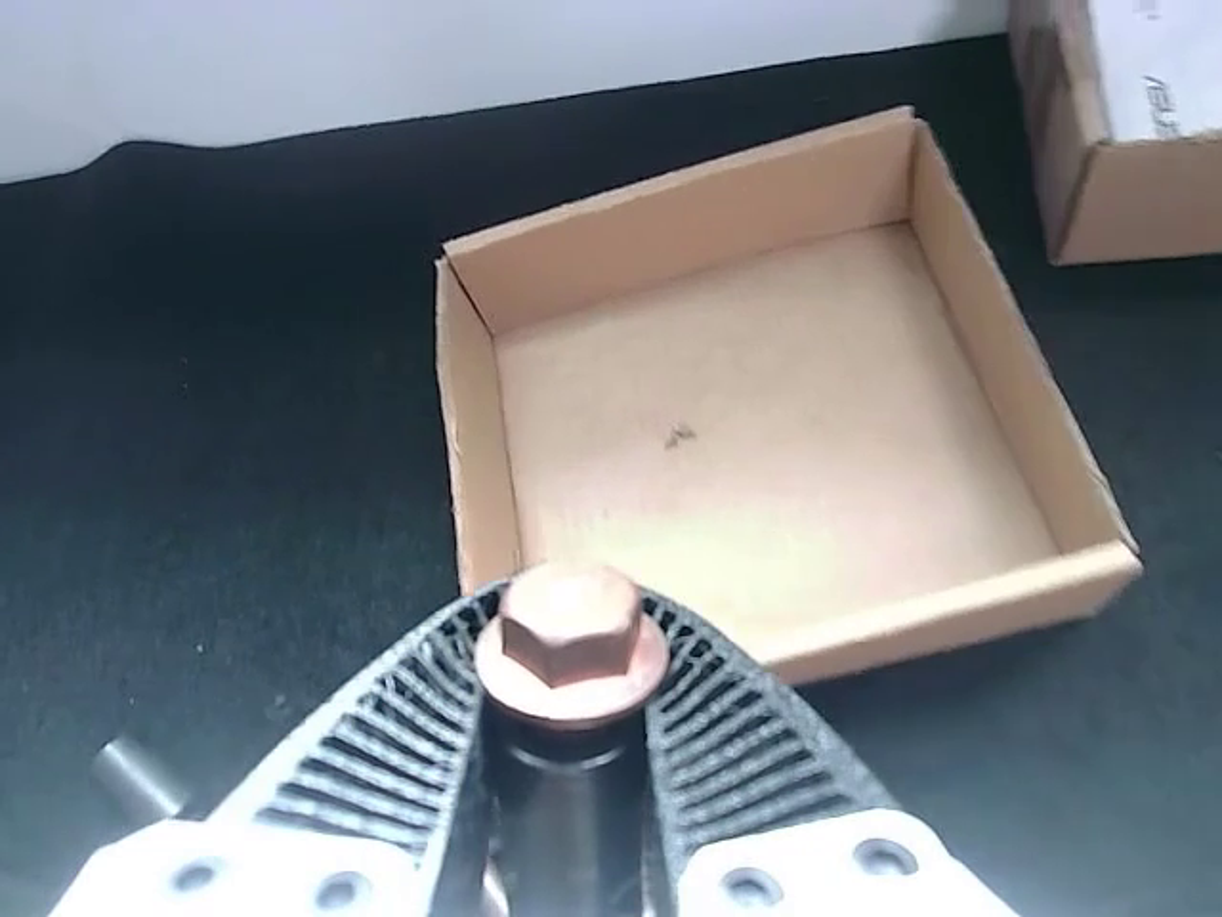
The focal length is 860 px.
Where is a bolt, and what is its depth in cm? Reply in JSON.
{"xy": [569, 616], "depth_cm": 10.1}
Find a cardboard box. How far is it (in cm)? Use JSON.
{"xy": [749, 381], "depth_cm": 28.1}
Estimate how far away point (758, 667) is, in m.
0.103
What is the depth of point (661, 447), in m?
0.279
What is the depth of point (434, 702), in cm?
9.9
